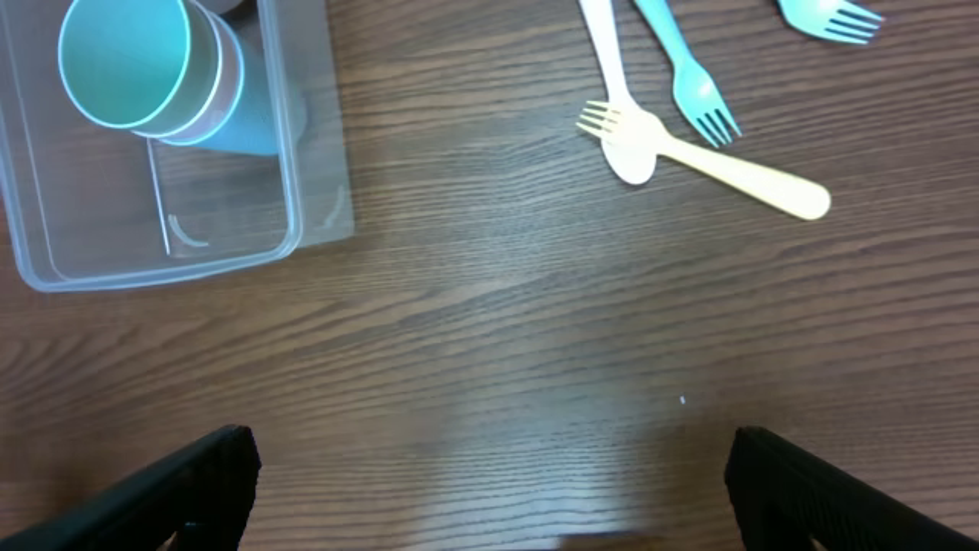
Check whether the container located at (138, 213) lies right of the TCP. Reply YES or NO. NO
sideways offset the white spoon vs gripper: Close to 9.0 centimetres to the right.
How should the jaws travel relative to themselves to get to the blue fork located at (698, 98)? Move 12.9 centimetres to the right, 4.3 centimetres up and 25.0 centimetres forward.
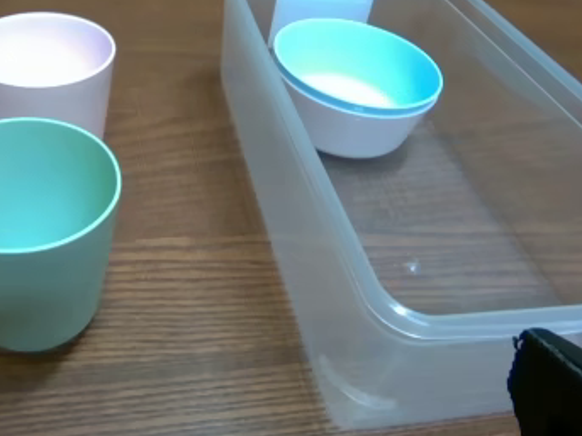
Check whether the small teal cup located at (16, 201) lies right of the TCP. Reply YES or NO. NO
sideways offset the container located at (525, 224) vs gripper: Close to 17.8 centimetres to the right.
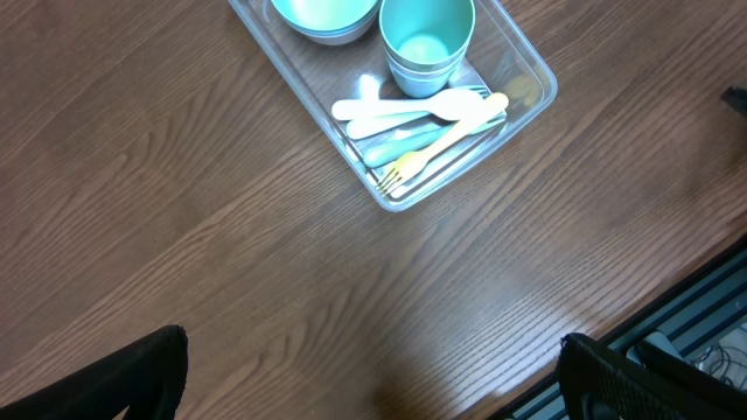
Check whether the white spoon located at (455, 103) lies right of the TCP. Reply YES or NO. YES
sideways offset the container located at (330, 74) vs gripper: Close to 5.0 centimetres to the left.
